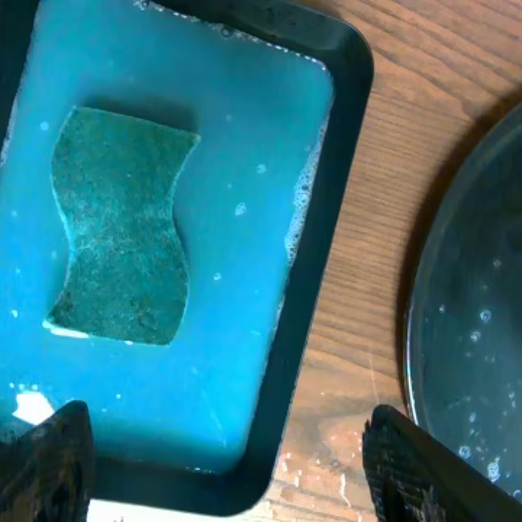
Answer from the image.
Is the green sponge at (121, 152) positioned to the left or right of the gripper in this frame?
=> left
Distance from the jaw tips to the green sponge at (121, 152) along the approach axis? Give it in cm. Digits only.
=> 16.8
